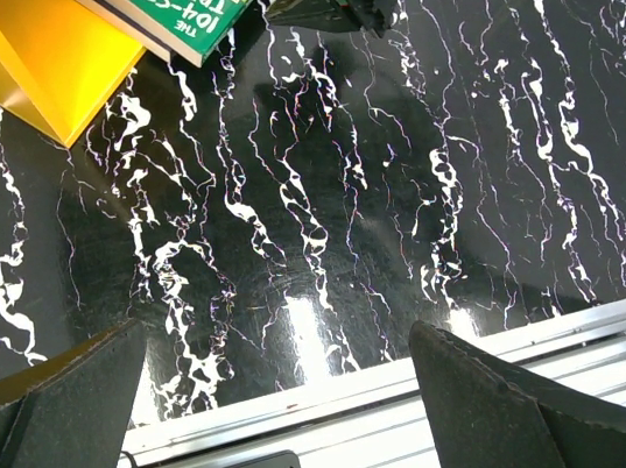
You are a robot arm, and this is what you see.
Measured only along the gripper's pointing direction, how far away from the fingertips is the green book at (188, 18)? roughly 34.8 cm
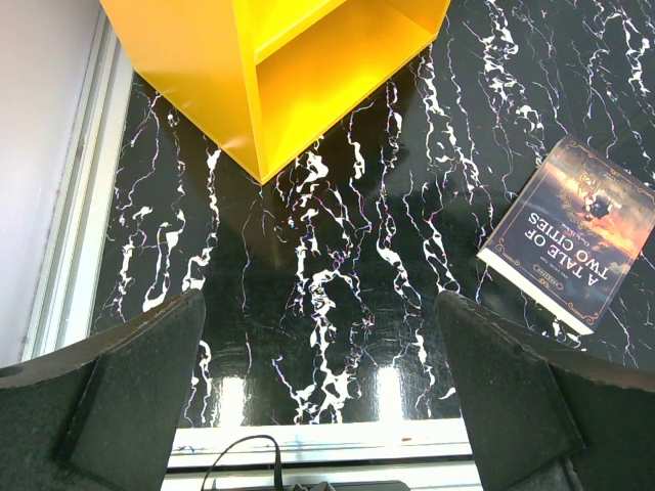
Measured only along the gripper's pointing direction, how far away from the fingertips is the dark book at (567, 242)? roughly 21.9 cm
